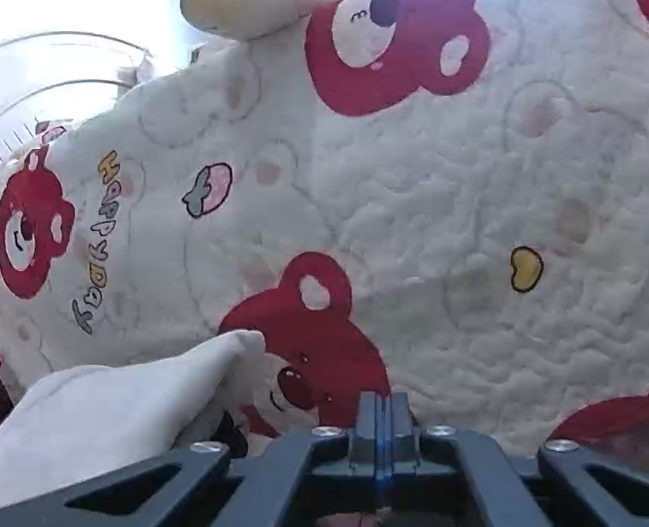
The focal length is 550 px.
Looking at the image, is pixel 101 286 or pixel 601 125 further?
pixel 101 286

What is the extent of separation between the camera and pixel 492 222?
482 millimetres

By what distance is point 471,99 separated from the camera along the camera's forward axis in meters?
0.482

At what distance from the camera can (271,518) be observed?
73mm

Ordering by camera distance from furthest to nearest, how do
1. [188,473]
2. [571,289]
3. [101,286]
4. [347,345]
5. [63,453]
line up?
[101,286]
[347,345]
[571,289]
[63,453]
[188,473]

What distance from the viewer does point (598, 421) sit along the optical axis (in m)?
0.471

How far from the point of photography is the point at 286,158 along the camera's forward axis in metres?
0.567

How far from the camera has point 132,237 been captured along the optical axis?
65.9 cm

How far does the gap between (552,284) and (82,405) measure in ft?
1.363

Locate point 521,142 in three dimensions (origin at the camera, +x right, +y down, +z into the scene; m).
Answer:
(0.169, -0.108, 0.463)

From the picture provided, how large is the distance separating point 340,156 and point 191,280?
220 millimetres

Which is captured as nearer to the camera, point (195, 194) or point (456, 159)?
point (456, 159)

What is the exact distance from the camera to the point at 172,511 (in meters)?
0.076

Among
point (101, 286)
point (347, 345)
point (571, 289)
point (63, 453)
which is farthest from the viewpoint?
point (101, 286)

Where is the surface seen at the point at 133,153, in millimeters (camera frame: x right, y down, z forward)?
(-241, -138, 671)

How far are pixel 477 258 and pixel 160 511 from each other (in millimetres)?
450

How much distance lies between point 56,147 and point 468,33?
597 mm

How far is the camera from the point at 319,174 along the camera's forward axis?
547 millimetres

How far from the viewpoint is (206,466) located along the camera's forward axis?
0.091 m

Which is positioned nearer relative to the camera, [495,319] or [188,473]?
[188,473]

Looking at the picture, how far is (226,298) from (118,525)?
0.541 metres

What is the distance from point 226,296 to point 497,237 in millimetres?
291

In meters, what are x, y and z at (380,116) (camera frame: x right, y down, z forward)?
(0.051, -0.140, 0.522)
